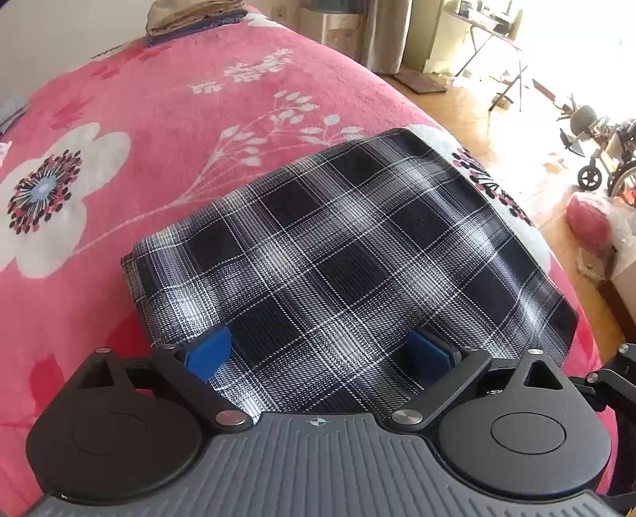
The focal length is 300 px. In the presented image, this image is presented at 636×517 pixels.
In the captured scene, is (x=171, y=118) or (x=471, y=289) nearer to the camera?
(x=471, y=289)

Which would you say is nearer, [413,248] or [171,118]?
[413,248]

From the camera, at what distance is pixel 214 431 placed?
0.06 metres

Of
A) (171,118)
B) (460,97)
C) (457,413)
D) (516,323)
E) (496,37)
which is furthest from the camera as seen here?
(460,97)

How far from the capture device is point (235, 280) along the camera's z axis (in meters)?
0.17

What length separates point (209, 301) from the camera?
0.16m

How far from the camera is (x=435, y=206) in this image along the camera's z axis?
200 mm

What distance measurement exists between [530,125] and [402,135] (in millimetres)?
1957

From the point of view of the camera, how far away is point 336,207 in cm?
19.9

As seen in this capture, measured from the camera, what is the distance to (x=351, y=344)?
15.2cm

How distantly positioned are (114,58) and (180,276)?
2.308 feet

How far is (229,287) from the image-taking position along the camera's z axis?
16.5cm

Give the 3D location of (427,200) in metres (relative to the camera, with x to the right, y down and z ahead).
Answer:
(0.078, -0.044, 0.202)

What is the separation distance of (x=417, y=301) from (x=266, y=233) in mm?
102

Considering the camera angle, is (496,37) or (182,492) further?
(496,37)

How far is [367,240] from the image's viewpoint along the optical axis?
186 millimetres

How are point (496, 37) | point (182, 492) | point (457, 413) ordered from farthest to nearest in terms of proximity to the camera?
point (496, 37), point (457, 413), point (182, 492)

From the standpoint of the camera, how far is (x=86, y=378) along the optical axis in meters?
0.07

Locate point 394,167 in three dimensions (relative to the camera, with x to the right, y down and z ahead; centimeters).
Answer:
(5.8, -7.2, 21.6)

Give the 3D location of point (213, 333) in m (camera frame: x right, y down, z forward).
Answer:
(-0.048, 0.032, 0.127)

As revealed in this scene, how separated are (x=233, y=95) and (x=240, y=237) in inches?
9.12

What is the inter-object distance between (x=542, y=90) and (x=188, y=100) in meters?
2.98

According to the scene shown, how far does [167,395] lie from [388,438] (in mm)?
62
